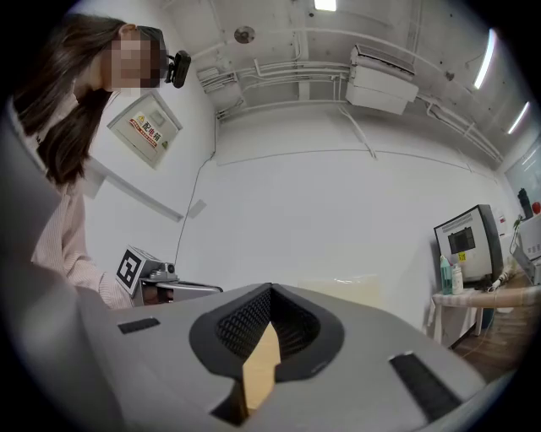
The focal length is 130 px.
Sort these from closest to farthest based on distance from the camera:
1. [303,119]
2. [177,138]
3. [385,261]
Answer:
[385,261], [177,138], [303,119]

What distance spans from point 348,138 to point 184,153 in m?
1.612

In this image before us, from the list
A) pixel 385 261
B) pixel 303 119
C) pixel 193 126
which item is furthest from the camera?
pixel 303 119

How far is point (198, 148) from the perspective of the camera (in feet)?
3.595

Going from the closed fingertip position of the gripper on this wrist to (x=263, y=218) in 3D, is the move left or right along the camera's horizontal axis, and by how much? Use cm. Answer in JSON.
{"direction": "left", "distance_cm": 5.9}

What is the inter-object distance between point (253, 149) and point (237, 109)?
30.84 inches

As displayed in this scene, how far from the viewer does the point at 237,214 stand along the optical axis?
98.2 cm

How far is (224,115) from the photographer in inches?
54.82

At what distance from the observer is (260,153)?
1183mm

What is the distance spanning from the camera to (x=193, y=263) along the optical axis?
88.6 cm

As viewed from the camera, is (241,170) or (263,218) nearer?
(263,218)

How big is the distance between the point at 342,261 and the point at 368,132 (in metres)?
1.494

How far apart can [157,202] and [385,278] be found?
165.4 cm

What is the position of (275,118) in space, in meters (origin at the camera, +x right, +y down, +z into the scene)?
(0.046, -1.266, 1.371)

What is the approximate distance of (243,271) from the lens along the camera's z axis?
2.703ft

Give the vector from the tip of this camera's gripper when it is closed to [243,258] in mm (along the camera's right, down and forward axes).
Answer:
(-191, 227, 749)

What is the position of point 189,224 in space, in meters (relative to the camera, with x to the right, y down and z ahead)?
(-0.728, 0.056, 1.012)

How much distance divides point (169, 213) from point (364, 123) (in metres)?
2.308

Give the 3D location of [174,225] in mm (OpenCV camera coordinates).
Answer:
(-791, 58, 886)

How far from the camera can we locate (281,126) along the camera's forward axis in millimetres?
1299

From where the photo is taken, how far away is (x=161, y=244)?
74.9cm

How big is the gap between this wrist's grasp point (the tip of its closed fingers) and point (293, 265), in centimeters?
74.5

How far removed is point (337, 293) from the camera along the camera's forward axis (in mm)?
294

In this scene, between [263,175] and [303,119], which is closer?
[263,175]

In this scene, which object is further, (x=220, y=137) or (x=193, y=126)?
(x=220, y=137)

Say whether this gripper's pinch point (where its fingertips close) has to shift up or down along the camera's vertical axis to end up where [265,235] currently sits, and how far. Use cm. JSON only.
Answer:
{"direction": "down", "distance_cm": 6.9}

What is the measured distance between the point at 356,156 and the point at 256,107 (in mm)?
1368
